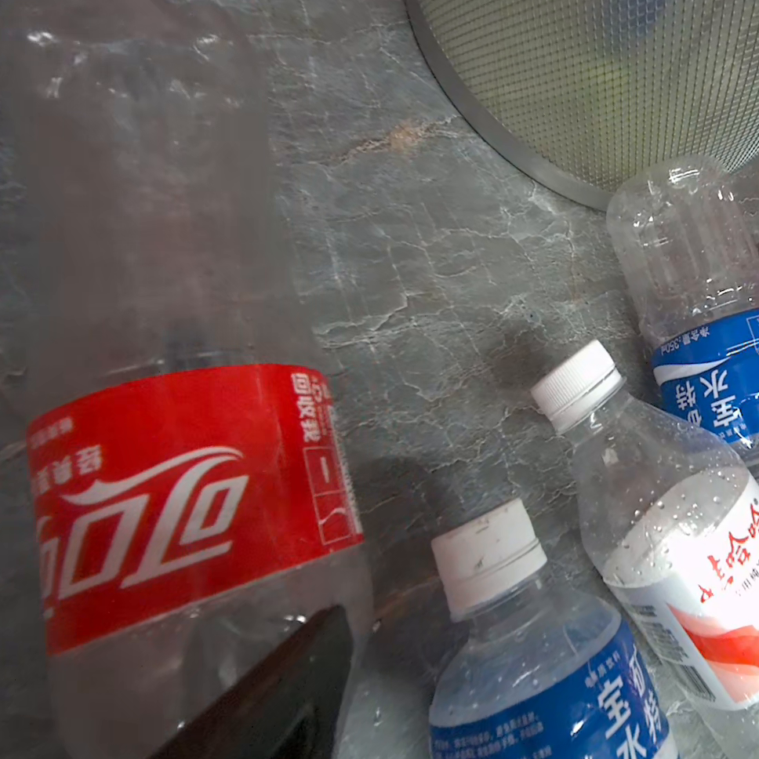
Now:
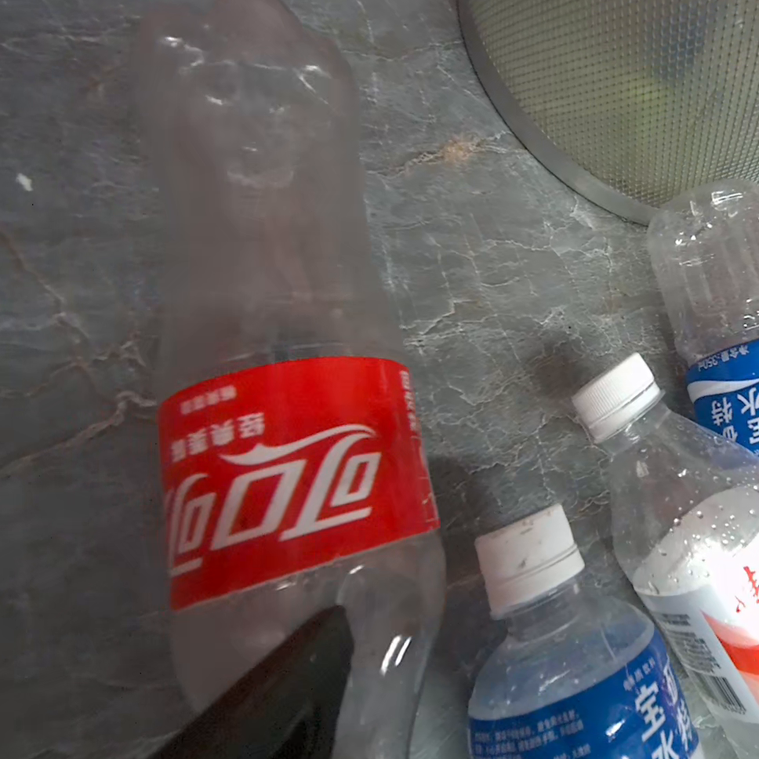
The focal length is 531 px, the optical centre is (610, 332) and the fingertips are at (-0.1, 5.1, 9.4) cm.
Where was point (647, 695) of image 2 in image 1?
[611, 690]
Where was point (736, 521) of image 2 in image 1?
[699, 510]
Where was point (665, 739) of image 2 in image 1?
[630, 734]
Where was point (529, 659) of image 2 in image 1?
[491, 660]
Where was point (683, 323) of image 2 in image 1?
[646, 306]
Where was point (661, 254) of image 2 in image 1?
[622, 237]
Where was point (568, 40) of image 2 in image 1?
[517, 21]
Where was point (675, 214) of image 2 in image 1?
[633, 195]
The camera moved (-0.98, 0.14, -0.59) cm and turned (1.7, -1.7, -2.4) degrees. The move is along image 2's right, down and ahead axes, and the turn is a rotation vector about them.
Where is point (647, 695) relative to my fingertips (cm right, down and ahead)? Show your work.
In image 1: (611, 690)
Lens distortion: small
Without the rotation = (611, 690) rotated by (-1.7, 1.7, 2.4) degrees = (611, 713)
Shift in x = 611 - 647 = -36 px
Pixels from centre = 611 - 610 = 1 px
Depth = (focal length × move right - pixels from centre × move ahead) / shift = (531 × (-0.98) - 1 × (-0.59)) / (-36) = (-520.38 - (-0.59)) / (-36) = -519.79 / (-36) = 14.4 cm
Right of the camera ≈ 1.0 cm
Down from the camera ≈ 9.2 cm
Offset = (right, down, depth) - fingertips = (1.0, 9.2, 14.4) - (-0.1, 5.1, 9.4) = (1.1, 4.1, 5.0) cm
Would closing now pinch that exact spot? no
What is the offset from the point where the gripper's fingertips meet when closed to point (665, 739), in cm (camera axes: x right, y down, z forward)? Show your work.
In image 1: (630, 734)
Lens distortion: small
Without the rotation = (630, 734) rotated by (-1.7, 1.7, 2.4) degrees = (629, 761)
Shift in x = 629 - 665 = -36 px
Pixels from centre = 629 - 610 = 19 px
Depth = (focal length × move right - pixels from centre × move ahead) / shift = (531 × (-0.98) - 19 × (-0.59)) / (-36) = (-520.38 - (-11.21)) / (-36) = -509.17 / (-36) = 14.1 cm
Right of the camera ≈ 1.5 cm
Down from the camera ≈ 10.2 cm
Offset = (right, down, depth) - fingertips = (1.5, 10.2, 14.1) - (-0.1, 5.1, 9.4) = (1.6, 5.1, 4.7) cm
Would closing now pinch that exact spot? no
